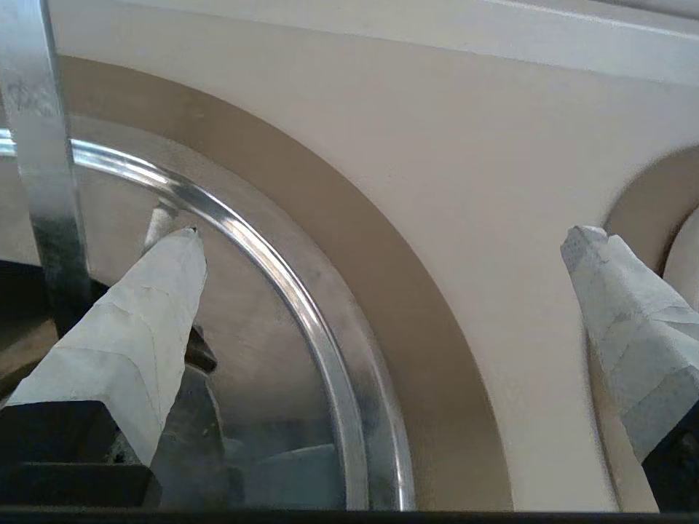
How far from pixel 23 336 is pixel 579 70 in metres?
0.281

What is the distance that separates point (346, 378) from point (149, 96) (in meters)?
0.132

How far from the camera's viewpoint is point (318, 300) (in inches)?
6.27

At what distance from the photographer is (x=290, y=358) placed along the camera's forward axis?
151mm

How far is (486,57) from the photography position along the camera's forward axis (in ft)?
0.799

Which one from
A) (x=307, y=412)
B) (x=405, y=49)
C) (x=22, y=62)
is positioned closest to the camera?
(x=22, y=62)

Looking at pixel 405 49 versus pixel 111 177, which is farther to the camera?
pixel 405 49

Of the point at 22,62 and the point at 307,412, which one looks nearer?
the point at 22,62

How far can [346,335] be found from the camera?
0.509 ft

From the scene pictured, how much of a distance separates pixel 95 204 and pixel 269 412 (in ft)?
0.300

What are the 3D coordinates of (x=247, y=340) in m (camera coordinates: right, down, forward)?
(-0.033, 0.025, 0.151)

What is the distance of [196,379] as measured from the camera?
0.477 ft

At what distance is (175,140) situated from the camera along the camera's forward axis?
17.7cm

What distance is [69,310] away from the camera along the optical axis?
0.134 m

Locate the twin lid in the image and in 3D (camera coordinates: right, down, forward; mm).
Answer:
[263, 341], at (-28, 26, 152)

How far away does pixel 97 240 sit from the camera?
15.5 cm

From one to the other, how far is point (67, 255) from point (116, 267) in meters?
0.030

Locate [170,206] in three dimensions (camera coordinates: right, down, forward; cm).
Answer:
(-6.3, -2.0, 16.5)
